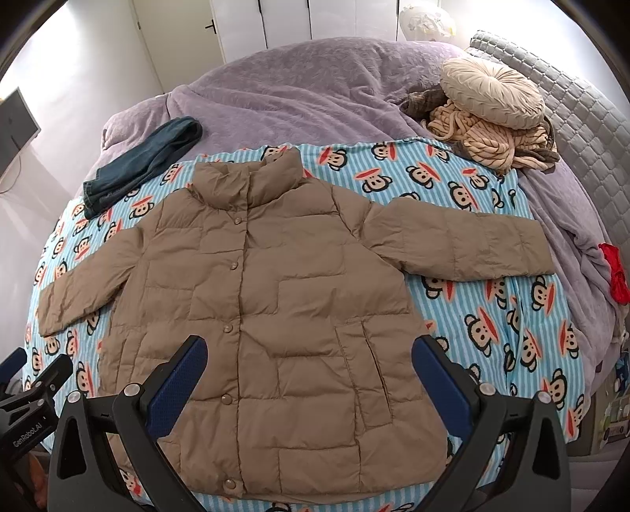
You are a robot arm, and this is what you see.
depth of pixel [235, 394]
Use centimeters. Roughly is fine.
28
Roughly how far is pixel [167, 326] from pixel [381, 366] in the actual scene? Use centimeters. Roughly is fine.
32
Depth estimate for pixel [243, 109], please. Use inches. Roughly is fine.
27
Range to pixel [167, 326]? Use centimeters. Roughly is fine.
33
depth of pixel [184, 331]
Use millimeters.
324
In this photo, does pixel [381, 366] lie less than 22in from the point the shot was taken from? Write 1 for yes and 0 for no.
1
